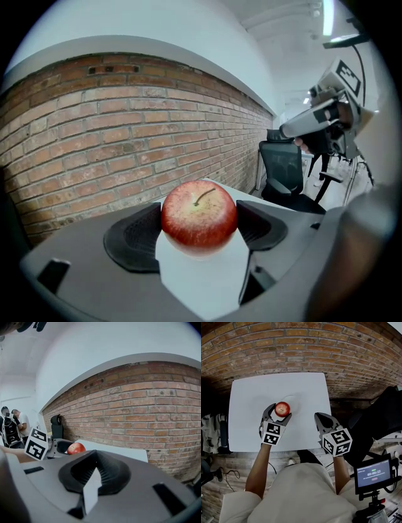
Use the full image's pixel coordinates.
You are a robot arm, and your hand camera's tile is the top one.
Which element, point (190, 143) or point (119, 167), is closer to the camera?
point (119, 167)

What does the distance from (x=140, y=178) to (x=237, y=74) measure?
2.898 feet

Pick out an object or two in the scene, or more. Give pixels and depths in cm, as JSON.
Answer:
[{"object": "apple", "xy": [199, 214], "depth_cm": 6.4}]

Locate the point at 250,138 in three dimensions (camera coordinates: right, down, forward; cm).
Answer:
(60.6, -25.9, 106.2)

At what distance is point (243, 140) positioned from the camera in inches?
37.46

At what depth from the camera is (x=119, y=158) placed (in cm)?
30.5

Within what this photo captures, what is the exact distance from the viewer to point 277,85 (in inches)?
73.10

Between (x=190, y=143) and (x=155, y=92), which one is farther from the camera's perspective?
(x=190, y=143)

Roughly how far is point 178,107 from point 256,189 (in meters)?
1.780

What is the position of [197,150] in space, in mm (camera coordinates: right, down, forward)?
(-17, -48, 556)

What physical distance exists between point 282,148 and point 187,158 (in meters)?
0.942

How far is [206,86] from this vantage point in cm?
52.5

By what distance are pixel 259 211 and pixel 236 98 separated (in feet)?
3.263

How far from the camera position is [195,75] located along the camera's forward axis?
1.511ft

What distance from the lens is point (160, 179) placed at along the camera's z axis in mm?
431

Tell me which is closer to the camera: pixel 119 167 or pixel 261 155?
pixel 119 167

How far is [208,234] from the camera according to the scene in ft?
0.189

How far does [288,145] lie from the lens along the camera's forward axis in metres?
0.773
